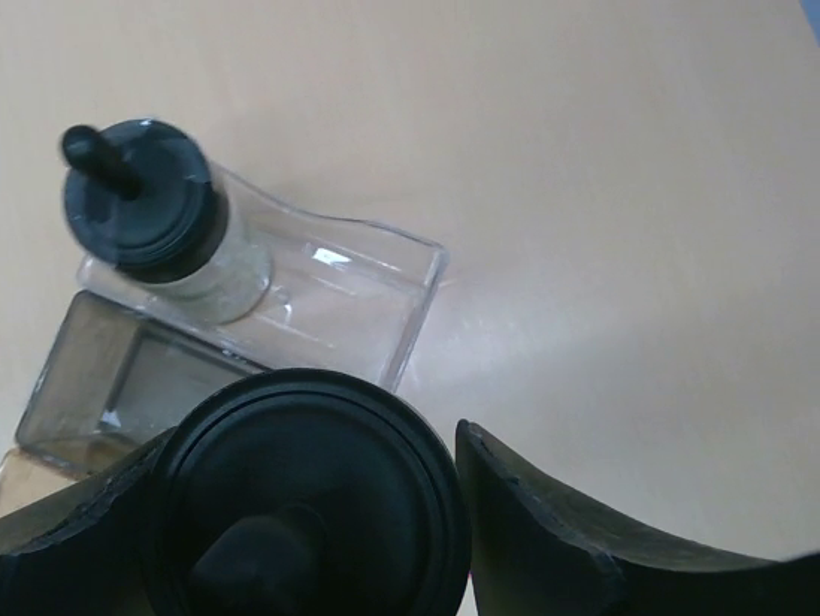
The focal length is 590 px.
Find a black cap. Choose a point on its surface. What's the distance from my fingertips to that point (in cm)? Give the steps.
Where the fingertips would meet: at (324, 439), depth ≈ 14.9 cm
Black cap: at (144, 208), depth ≈ 22.8 cm
Ahead = object depth - fingertip depth = 22.8 - 14.9 = 7.9 cm
Right of the fingertips ≈ -7.2 cm
Down from the fingertips ≈ -7.9 cm
Distance = √(ahead² + right² + down²) = √(7.9² + (-7.2)² + (-7.9)²) = 13.3 cm
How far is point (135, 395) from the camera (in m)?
0.334
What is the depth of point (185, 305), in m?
0.281
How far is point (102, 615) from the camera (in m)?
0.091
